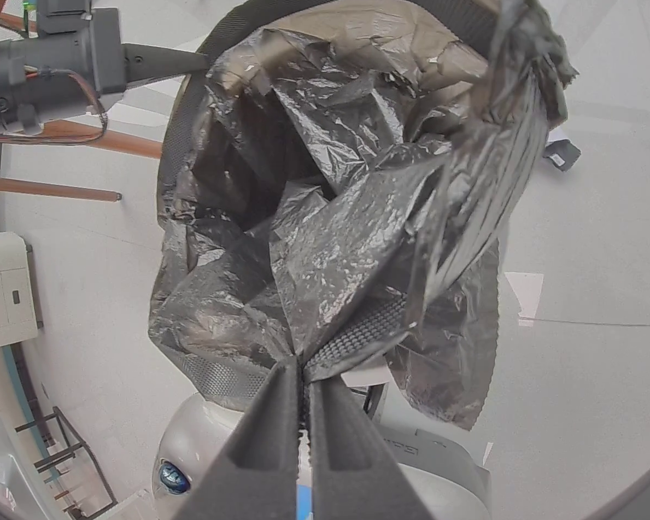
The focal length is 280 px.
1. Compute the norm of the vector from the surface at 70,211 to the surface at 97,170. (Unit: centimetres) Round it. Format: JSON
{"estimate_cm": 30}
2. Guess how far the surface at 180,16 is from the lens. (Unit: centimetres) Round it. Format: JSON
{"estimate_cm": 46}
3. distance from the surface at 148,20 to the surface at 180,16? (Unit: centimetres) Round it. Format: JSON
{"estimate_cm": 16}
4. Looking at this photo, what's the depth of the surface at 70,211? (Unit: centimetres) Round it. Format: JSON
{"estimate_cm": 79}
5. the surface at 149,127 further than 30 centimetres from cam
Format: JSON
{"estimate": true}
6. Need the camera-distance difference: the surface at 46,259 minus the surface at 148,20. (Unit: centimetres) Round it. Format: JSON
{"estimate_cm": 47}
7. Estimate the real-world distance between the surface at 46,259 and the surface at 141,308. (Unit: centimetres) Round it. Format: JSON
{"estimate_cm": 89}
